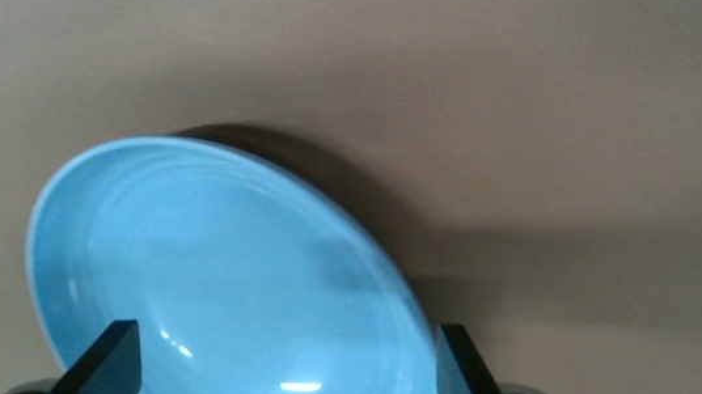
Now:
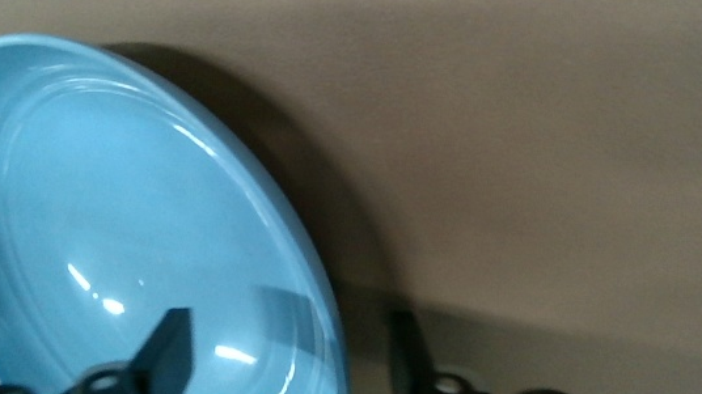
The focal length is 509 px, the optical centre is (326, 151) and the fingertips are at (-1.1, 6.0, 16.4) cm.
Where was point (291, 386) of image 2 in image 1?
[383, 384]
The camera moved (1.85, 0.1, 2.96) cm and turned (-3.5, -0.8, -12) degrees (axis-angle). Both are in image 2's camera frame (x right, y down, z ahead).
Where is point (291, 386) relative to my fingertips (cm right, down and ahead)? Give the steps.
In image 1: (383, 384)
Lens distortion: small
Without the rotation = (383, 384) rotated by (3.5, 0.8, 12) degrees = (343, 355)
Parallax in x = 343 - 291 = 52 px
Pixels from centre = 343 - 326 = 17 px
Depth = (focal length · move right - pixels from centre · move ahead) / parallax = (509 · 1.85 - 17 · 2.96) / 52 = (941.65 - 50.32) / 52 = 891.33 / 52 = 17.1 cm
Right of the camera = (x - centre x) · depth / focal length = (291 - 326) · 17.1 / 509 = -1.2 cm
Down from the camera = (y - centre y) · depth / focal length = (386 - 151) · 17.1 / 509 = 7.9 cm
Offset = (right, down, depth) - fingertips = (-1.2, 7.9, 17.1) - (-1.1, 6.0, 16.4) = (-0.1, 1.9, 0.7) cm
Is that point where the fingertips would close? no
